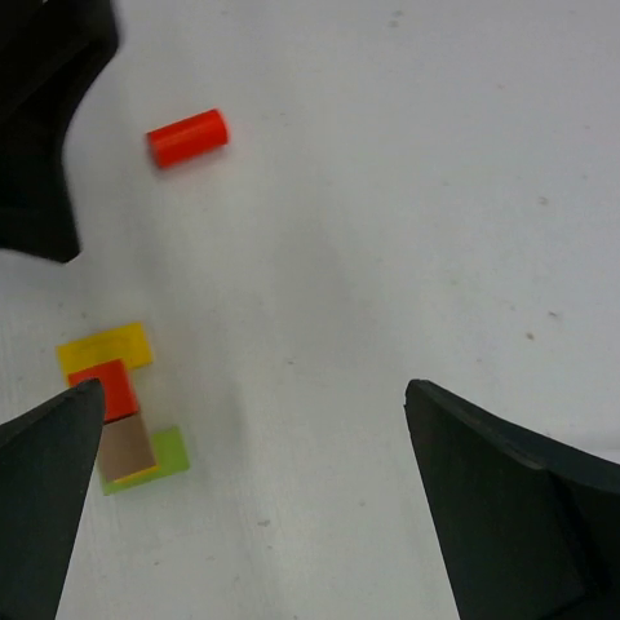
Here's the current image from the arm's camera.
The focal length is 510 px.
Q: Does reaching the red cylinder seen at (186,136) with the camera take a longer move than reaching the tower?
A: yes
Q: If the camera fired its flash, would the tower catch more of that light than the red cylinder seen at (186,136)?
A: yes
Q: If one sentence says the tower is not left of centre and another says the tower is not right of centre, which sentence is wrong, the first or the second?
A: the first
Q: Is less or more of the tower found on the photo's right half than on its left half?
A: less
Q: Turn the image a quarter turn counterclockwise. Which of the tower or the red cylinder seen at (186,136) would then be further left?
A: the red cylinder
